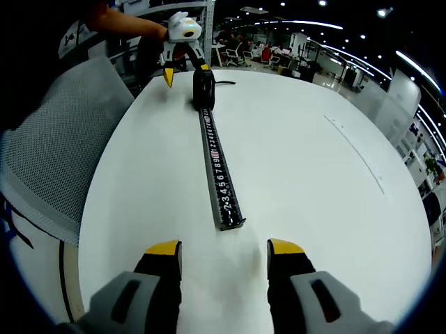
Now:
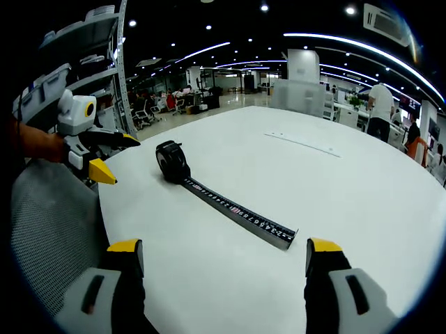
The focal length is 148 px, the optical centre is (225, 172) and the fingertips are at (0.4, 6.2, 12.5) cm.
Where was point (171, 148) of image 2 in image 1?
[207, 75]
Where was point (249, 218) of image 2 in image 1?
[218, 169]
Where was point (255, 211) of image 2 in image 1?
[231, 169]
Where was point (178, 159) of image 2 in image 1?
[203, 86]
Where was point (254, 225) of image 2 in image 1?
[214, 178]
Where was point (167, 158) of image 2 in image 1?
[199, 81]
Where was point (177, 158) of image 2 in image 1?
[202, 85]
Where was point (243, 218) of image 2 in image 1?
[212, 166]
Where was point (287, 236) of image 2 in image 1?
[230, 216]
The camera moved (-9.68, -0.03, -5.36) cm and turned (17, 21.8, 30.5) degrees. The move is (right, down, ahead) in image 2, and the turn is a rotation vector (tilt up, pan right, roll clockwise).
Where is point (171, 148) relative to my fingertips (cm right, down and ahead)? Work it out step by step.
Match in image 1: (207, 75)
Lens distortion: too large to triangulate
Estimated depth ≈ 29.6 cm
Right of the camera ≈ -11.6 cm
Down from the camera ≈ -5.0 cm
From the fingertips = (right, down, depth) − fingertips = (-11.6, -5.0, 29.6) − (0.4, 6.2, 12.5) = (-12.0, -11.2, 17.1) cm
Between the fingers? no
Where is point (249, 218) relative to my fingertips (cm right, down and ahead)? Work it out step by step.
Match in image 1: (218, 169)
Lens distortion: small
With the camera's turn undone = (218, 169) rotated by (-17, -21.8, -30.5) degrees = (170, 235)
Shift in x = 170 − 249 = -79 px
Pixels from centre = 170 − 225 = -55 px
Depth = (focal length × move right − pixels from centre × move ahead) ÷ shift = (148 × (-9.68) − (-55) × (-5.36)) ÷ (-79) = (-1432.64 − 294.8) ÷ (-79) = -1727.44 ÷ (-79) = 21.9 cm
Right of the camera ≈ 3.7 cm
Down from the camera ≈ 7.1 cm
From the fingertips = (right, down, depth) − fingertips = (3.7, 7.1, 21.9) − (0.4, 6.2, 12.5) = (3.3, 0.9, 9.4) cm
Between the fingers? no
